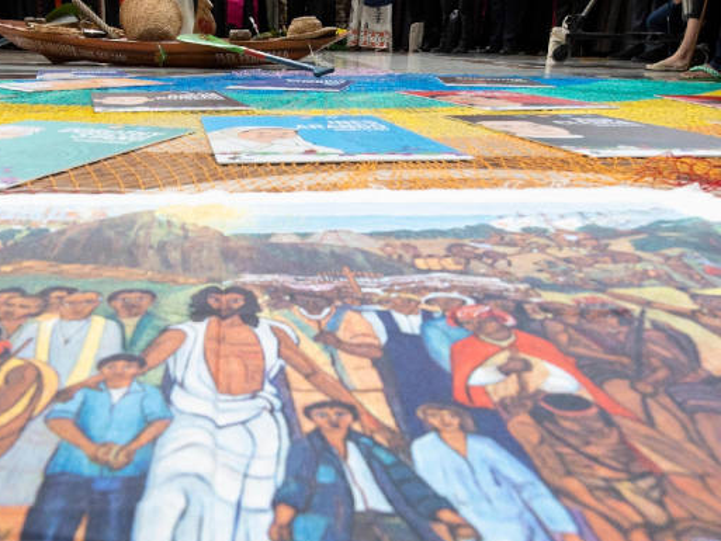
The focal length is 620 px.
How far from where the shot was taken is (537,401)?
0.31 m

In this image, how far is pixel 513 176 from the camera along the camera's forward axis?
749 millimetres

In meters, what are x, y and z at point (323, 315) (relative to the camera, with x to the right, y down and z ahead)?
(-0.02, 0.03, 0.36)

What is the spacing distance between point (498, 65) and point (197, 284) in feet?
10.7

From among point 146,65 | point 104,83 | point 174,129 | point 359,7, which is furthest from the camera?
point 359,7

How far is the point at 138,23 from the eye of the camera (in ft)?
7.72

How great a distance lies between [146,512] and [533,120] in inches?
44.0

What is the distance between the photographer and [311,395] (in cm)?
29

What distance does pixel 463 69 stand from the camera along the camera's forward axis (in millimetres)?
2935

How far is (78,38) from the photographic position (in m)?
2.23

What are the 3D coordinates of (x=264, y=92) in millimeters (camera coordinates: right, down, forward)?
(-263, -490, 1629)

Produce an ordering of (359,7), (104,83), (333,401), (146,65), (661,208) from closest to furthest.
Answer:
(333,401), (661,208), (104,83), (146,65), (359,7)

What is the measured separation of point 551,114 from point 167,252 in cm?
104

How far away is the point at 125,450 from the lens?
239mm

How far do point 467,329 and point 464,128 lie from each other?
0.81m

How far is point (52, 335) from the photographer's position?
31 centimetres

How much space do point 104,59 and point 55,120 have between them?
1.61 metres

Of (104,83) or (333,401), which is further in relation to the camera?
(104,83)

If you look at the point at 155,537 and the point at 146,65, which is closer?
the point at 155,537

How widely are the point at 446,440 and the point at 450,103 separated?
1326 millimetres

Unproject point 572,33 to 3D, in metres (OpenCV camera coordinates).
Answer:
(1.15, -1.34, 3.58)

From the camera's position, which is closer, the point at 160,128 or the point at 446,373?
the point at 446,373

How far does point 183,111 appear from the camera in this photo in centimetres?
121
